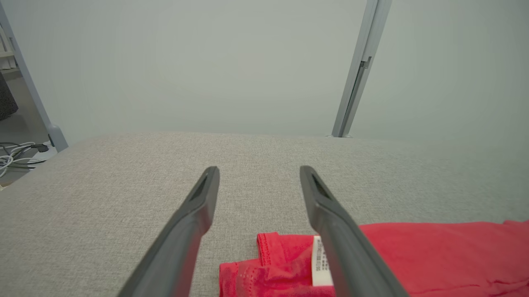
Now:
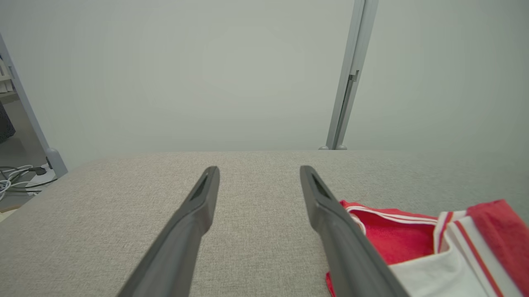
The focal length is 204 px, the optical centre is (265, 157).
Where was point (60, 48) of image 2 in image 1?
[62, 20]
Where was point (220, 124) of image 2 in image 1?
[224, 107]
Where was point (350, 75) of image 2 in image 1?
[362, 61]
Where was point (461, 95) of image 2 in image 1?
[474, 90]
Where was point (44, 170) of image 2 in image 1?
[46, 148]
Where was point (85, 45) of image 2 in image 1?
[88, 18]
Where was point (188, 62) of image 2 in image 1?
[194, 40]
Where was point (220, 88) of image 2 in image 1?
[225, 69]
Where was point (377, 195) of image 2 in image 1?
[386, 183]
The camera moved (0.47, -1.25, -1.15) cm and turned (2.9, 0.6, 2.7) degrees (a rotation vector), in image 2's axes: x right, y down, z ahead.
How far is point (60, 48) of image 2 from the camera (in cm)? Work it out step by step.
Same point in image 1: (62, 20)
Lens distortion: too large to triangulate
Depth ≈ 52.0 cm
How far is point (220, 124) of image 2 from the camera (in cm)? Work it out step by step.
Same point in image 1: (224, 107)
Lens distortion: small
Corrected for the turn = (224, 107) rotated by (-2.9, -0.6, -2.7) degrees = (220, 120)
Parallax in y = 120 - 124 = -4 px, too small to triangulate
Depth ≈ 67.1 cm
